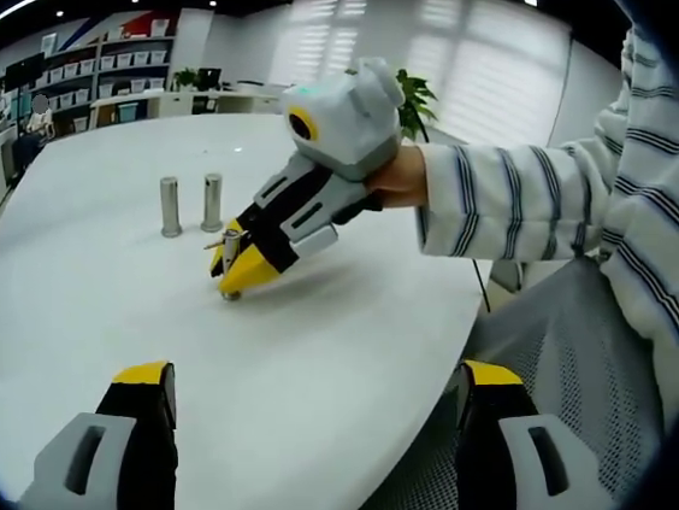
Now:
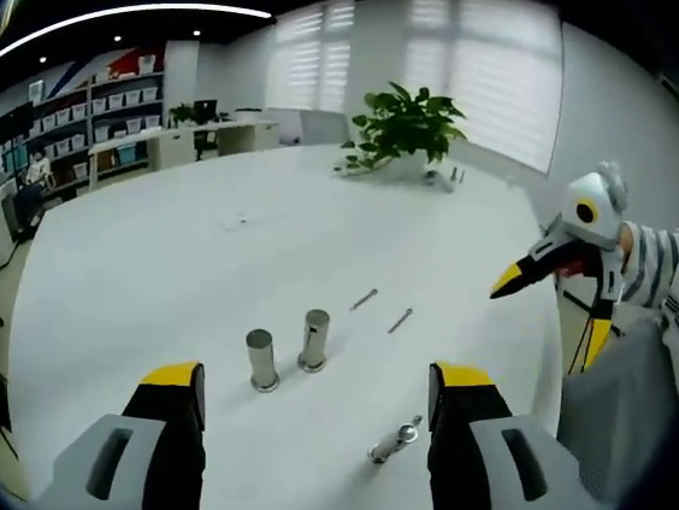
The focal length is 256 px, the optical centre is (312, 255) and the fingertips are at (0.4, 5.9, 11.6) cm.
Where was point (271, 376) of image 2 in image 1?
[175, 223]
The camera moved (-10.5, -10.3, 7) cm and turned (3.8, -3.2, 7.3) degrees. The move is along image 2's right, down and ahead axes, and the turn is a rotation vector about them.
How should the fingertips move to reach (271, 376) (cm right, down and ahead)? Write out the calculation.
Same point in image 1: (175, 223)
Lens distortion: too large to triangulate
Depth: about 19.6 cm
Right of the camera: about -3.4 cm
Down from the camera: about 10.2 cm
Offset = (right, down, depth) - fingertips = (-3.4, 10.2, 19.6) - (0.4, 5.9, 11.6) = (-3.8, 4.3, 8.0) cm
Between the fingers? no
